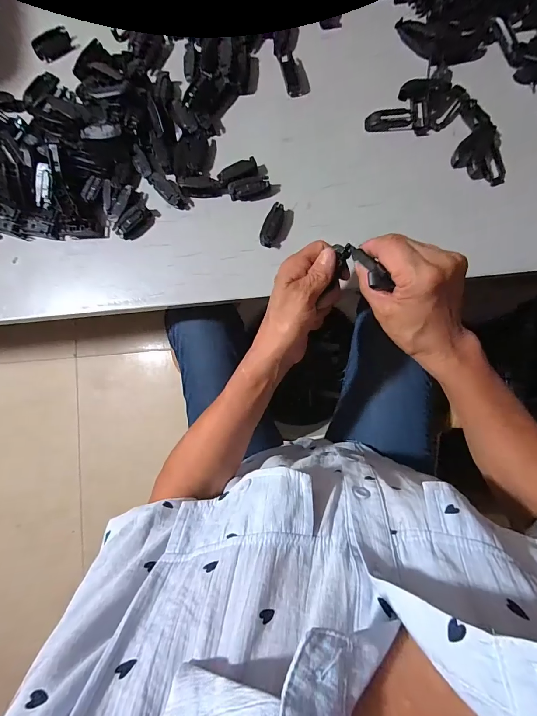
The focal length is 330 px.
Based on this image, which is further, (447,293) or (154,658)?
(447,293)

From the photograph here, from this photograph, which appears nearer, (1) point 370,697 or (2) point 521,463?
(1) point 370,697

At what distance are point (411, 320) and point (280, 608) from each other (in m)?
0.22

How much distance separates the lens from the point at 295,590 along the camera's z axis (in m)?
0.19

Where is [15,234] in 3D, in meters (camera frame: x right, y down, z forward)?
(-0.319, -0.156, 0.418)

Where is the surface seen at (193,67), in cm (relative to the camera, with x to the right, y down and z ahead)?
(-9.2, -35.6, 40.6)

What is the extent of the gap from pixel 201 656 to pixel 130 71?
546 millimetres

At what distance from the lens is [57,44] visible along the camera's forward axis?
0.43 meters

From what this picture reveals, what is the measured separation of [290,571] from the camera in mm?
202

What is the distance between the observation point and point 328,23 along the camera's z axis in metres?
0.41

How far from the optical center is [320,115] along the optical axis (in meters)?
0.41

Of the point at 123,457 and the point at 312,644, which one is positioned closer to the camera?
the point at 312,644

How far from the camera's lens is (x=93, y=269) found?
1.391 feet

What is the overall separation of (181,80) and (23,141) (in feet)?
0.67

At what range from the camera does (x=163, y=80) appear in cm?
41.0

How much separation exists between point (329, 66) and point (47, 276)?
43.9 cm

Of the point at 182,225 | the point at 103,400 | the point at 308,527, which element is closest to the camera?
the point at 308,527

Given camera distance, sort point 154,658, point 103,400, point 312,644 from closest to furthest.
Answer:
1. point 312,644
2. point 154,658
3. point 103,400

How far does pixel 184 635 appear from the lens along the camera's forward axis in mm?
175

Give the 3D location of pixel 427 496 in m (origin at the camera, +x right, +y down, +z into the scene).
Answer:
(0.115, 0.100, 0.241)

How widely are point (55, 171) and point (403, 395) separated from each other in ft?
1.67

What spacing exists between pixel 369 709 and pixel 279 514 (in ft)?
0.33

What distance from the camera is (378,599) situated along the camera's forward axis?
183mm
